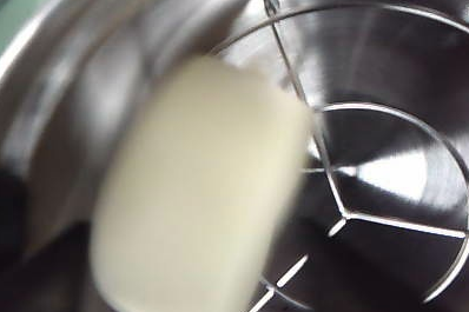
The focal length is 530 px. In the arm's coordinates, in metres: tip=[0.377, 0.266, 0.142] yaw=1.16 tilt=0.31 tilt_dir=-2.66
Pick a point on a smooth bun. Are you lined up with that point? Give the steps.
Smooth bun: pixel (202, 199)
Going straight down, the gripper lands at: (196, 237)
Offset right in the picture ≈ 0.005 m
Offset up in the picture ≈ 0.015 m
Picture right, in the arm's axes = (cos(yaw), sin(yaw)) = (cos(1.16), sin(1.16)) = (0.399, 0.917)
Picture up, in the arm's axes = (-sin(yaw), cos(yaw)) = (-0.917, 0.399)
Move = offset right × picture right + offset up × picture up = 0.005 × (0.399, 0.917) + 0.015 × (-0.917, 0.399) = (-0.012, 0.011) m
Target = tip + move = (0.377, 0.266) + (-0.012, 0.011) = (0.365, 0.277) m
Distance to move = √((-0.012)² + 0.011²) = 0.016 m
Lined up (within 0.02 m)? 0.016 < 0.02, so yes
